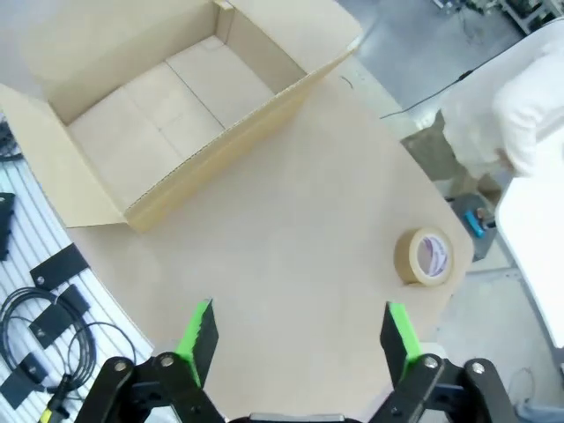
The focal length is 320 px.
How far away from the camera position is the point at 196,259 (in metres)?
0.475

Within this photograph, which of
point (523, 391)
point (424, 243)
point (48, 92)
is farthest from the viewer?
point (523, 391)

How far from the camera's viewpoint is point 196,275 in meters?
0.470

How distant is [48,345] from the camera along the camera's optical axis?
478 mm

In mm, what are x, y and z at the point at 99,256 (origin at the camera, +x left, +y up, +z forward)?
(283, -60, 433)

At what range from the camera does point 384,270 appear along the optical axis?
0.559 meters

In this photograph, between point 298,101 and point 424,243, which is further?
point 424,243

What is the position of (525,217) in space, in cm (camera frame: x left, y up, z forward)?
(-70.6, 0.3, 74.0)

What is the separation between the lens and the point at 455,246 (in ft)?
2.024

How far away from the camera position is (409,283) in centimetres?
55.7

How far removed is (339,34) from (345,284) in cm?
41.0

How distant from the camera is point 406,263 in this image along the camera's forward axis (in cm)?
53.4

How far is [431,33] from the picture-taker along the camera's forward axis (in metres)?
2.219

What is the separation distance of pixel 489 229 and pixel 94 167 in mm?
1514

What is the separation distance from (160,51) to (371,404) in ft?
2.455

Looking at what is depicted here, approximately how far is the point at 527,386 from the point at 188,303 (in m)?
2.452

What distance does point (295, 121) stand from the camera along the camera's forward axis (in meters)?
0.572

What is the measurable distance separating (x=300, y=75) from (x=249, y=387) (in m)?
0.511

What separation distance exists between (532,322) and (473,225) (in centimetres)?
125.1

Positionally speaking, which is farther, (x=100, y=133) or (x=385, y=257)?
(x=385, y=257)

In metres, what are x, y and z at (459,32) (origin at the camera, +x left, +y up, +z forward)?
(-1.714, 1.806, 2.389)

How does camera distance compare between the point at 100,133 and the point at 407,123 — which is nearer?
the point at 100,133

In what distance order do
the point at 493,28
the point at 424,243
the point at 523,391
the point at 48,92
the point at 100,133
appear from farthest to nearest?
the point at 493,28, the point at 523,391, the point at 424,243, the point at 100,133, the point at 48,92
